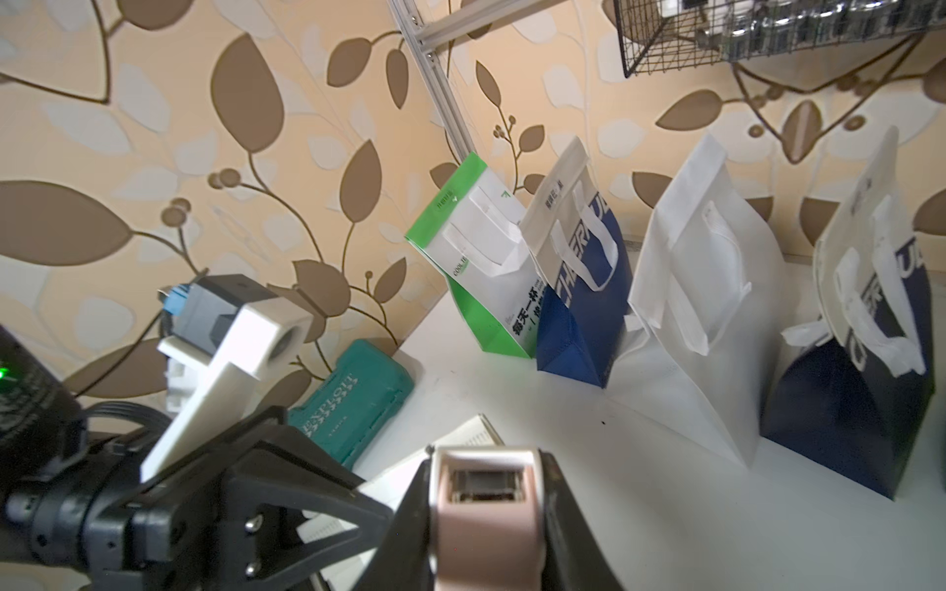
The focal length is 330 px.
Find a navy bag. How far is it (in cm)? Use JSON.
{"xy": [569, 228], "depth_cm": 42.1}
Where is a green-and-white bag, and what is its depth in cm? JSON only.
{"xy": [464, 232], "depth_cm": 49.8}
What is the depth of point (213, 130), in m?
0.49
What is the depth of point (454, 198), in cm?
50.1
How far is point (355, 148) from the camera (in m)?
0.63
